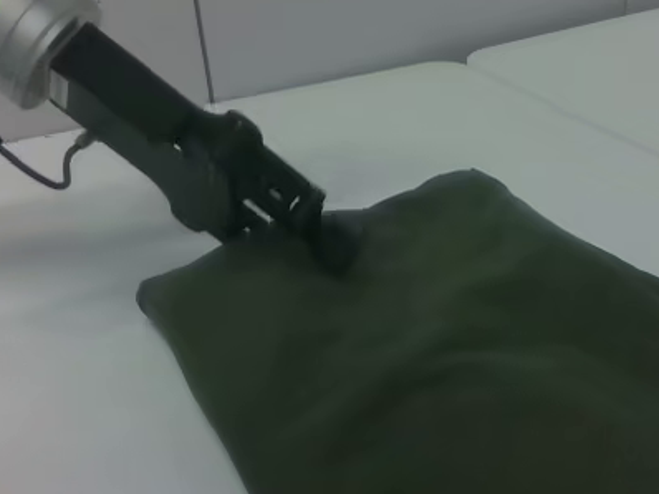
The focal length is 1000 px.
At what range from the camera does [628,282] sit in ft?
1.518

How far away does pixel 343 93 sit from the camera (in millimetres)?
778

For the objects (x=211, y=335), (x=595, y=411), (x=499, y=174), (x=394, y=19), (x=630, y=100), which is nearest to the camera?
(x=595, y=411)

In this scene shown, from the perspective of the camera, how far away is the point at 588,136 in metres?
0.651

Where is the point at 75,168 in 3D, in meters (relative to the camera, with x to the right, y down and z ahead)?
(-0.169, -0.052, 0.682)

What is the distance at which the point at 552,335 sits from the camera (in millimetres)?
430

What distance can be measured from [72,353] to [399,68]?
0.445 m

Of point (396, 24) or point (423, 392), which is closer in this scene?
point (423, 392)

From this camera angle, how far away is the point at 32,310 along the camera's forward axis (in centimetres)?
50.6

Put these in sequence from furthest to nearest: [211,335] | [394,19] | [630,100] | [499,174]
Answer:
[394,19] > [630,100] > [499,174] > [211,335]

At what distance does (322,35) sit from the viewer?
79.9cm

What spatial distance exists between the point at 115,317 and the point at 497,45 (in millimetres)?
496

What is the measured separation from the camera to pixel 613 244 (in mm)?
511

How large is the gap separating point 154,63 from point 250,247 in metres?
0.279

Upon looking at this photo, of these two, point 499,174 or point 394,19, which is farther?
point 394,19

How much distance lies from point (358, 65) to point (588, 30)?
209 millimetres

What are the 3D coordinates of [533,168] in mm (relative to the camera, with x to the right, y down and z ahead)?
(125, -48, 613)

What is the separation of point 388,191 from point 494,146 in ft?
0.304

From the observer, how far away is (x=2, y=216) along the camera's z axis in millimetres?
619

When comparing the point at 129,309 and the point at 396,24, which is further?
the point at 396,24

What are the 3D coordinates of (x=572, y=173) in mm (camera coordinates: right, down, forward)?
(146, -44, 600)

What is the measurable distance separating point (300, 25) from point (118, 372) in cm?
41.7

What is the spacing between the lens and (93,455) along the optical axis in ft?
1.287
